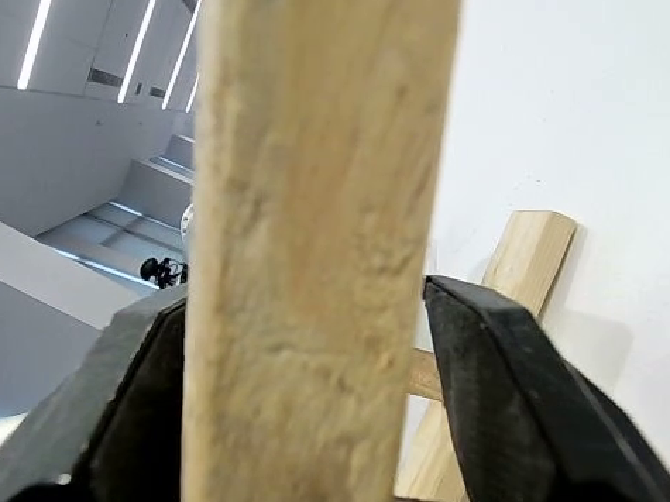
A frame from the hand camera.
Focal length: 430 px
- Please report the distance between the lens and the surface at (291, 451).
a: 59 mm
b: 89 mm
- a
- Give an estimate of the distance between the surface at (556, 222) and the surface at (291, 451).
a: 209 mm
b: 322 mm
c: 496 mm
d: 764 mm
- a
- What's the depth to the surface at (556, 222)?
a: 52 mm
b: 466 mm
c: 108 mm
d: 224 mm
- d
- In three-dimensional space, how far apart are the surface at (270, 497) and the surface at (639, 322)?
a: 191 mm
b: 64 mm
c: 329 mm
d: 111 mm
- a
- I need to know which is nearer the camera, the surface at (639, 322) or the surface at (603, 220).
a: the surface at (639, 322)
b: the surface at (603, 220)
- a
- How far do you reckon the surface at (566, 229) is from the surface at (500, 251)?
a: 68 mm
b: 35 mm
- b
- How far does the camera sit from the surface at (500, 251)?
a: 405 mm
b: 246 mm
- b
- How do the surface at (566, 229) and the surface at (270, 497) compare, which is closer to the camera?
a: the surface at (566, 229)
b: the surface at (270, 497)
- b
